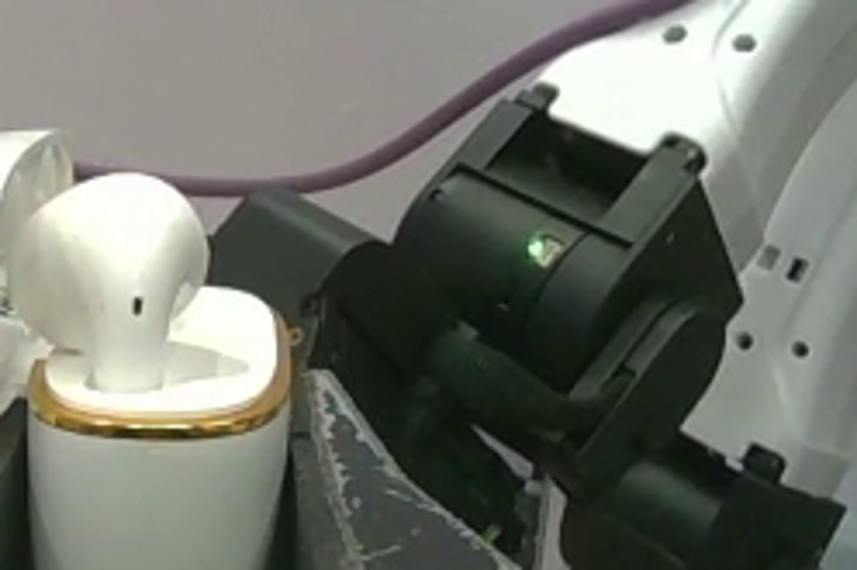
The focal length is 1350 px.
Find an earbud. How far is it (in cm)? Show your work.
Position in the image: (105, 264)
Opposite edges: (75, 349), (142, 178)
Span in the image = √((142 − 75)² + (349 − 178)²) = 184 px
Real span ≈ 1.6 cm
Depth = focal length × real span / span in the image = 1350 × 1.6 / 184 = 11.7 cm
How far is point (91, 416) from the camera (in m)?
0.106
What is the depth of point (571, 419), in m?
0.314
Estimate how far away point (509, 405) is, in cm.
31.6
